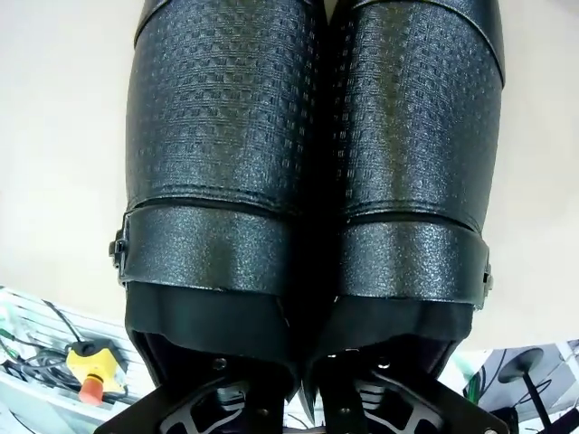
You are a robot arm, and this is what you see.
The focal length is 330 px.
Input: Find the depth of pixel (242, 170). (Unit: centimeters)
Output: 9.0
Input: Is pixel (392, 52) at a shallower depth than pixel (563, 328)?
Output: Yes.
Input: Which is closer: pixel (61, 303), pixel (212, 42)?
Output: pixel (212, 42)
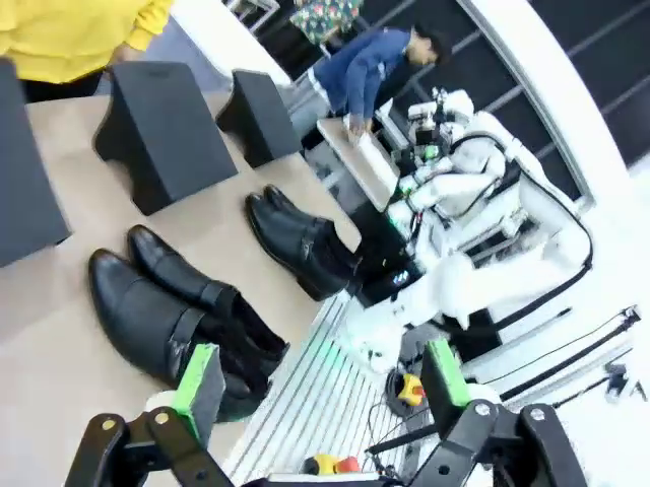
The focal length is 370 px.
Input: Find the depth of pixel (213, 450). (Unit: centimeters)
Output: 40.1
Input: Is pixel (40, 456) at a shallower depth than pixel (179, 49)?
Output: Yes.
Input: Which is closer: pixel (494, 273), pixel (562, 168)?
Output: pixel (494, 273)
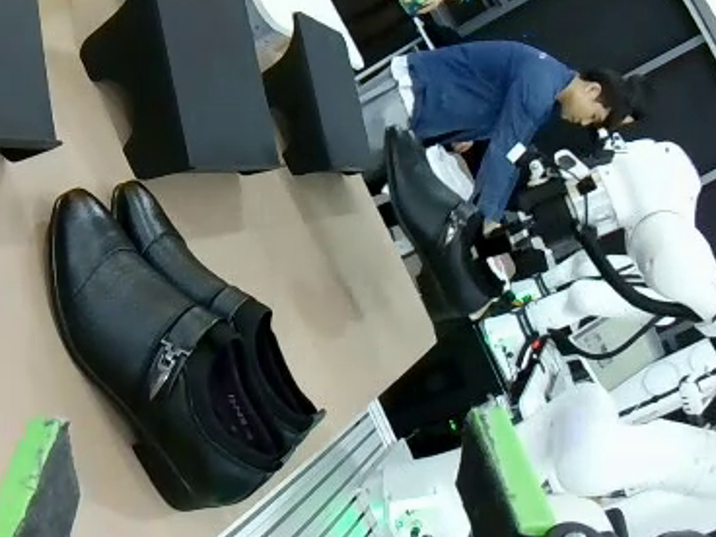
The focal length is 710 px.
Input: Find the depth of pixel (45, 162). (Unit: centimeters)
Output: 54.9
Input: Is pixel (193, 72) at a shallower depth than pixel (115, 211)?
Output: No.
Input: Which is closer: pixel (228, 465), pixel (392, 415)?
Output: pixel (228, 465)
